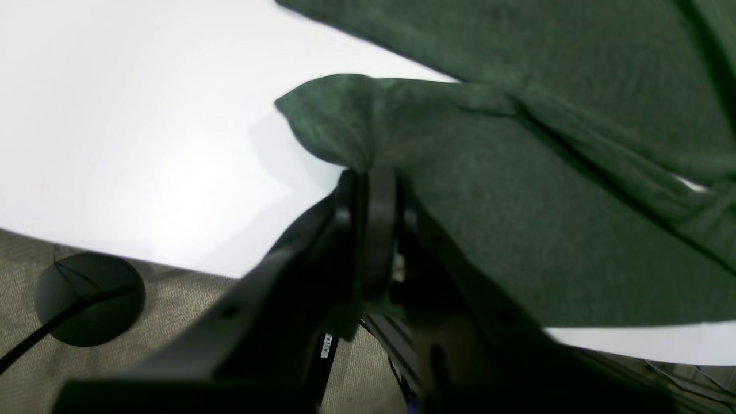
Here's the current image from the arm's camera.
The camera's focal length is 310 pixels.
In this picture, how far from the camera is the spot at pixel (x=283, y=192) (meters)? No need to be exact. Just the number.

0.14

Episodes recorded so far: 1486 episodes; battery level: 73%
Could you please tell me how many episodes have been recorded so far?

1486 episodes

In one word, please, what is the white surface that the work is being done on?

Table

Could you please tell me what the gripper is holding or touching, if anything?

A dark green cloth

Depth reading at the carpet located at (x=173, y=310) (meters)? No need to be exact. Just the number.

0.79

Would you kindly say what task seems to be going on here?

Folding or straightening fabric

